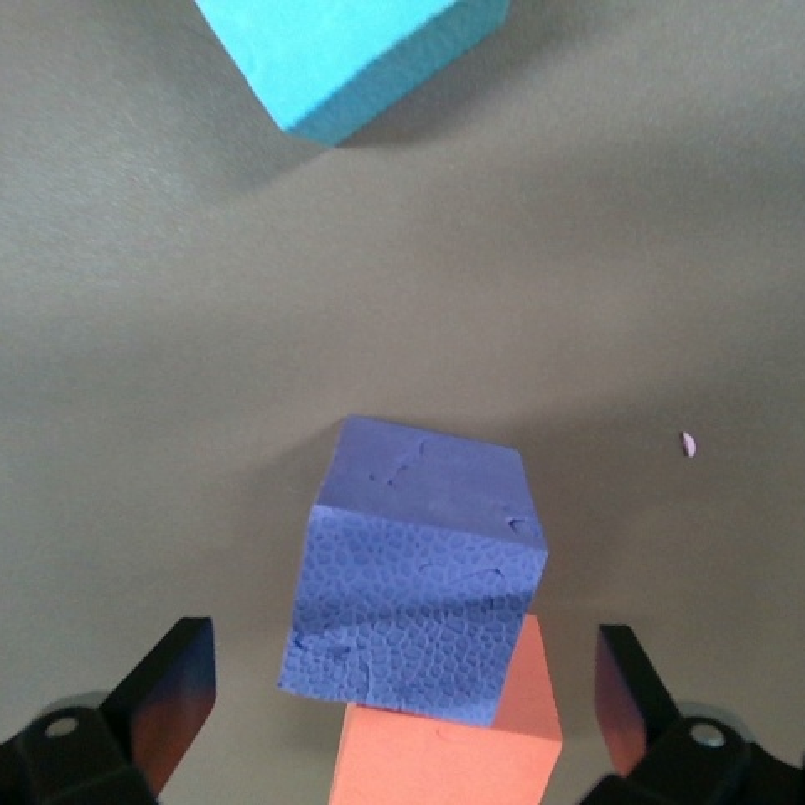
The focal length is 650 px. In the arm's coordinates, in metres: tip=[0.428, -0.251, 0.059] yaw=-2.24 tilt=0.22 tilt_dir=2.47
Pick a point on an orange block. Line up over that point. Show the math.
Orange block: at (450, 748)
Going straight down, the gripper lands at: (406, 642)
Error right in the image ≈ 0.010 m
Error up in the image ≈ -0.040 m
Image right, in the arm's axes = (cos(yaw), sin(yaw)) = (cos(-2.24), sin(-2.24)) = (-0.620, -0.784)
Image up, in the arm's axes = (-sin(yaw), cos(yaw)) = (0.784, -0.620)
Move = error right × image right + error up × image up = 0.010 × (-0.620, -0.784) + (-0.040) × (0.784, -0.620) = (-0.038, 0.017) m
Target = tip + move = (0.428, -0.251) + (-0.038, 0.017) = (0.390, -0.234) m
Length of the move = √((-0.038)² + 0.017²) = 0.042 m
Lined up before the move (within 0.02 m)? 0.042 ≥ 0.02, so no
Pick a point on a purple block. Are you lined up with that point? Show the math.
Purple block: at (415, 579)
Going straight down, the gripper lands at: (406, 642)
Error right in the image ≈ 0.003 m
Error up in the image ≈ 0.019 m
Image right, in the arm's axes = (cos(yaw), sin(yaw)) = (cos(-2.24), sin(-2.24)) = (-0.620, -0.784)
Image up, in the arm's axes = (-sin(yaw), cos(yaw)) = (0.784, -0.620)
Move = error right × image right + error up × image up = 0.003 × (-0.620, -0.784) + 0.019 × (0.784, -0.620) = (0.013, -0.014) m
Target = tip + move = (0.428, -0.251) + (0.013, -0.014) = (0.441, -0.265) m
Length of the move = √(0.013² + (-0.014)²) = 0.019 m
Lined up (within 0.02 m)? 0.019 < 0.02, so yes
